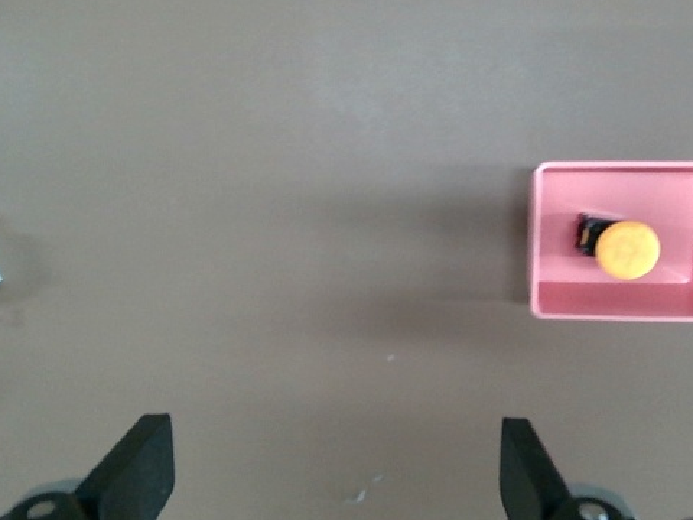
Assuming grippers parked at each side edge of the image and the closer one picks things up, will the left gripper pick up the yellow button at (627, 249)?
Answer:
no
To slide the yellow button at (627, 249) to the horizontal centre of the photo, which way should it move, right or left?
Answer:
left
